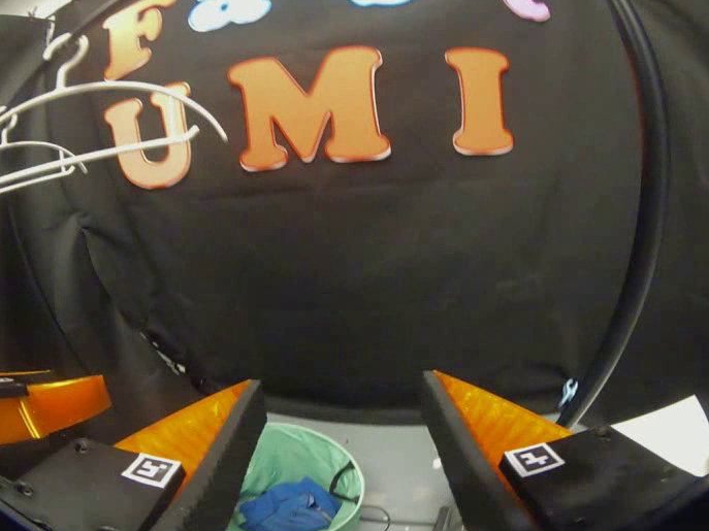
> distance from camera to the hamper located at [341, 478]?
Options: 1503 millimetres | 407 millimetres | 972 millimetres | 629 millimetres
629 millimetres
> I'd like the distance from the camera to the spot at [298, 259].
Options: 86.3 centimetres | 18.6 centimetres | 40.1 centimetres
86.3 centimetres
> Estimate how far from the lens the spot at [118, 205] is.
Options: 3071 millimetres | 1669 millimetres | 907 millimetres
907 millimetres
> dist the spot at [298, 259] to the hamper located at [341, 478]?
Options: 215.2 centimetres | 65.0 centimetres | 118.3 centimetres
65.0 centimetres
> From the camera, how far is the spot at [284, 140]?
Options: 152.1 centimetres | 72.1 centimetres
72.1 centimetres
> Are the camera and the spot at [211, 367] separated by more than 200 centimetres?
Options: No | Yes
No
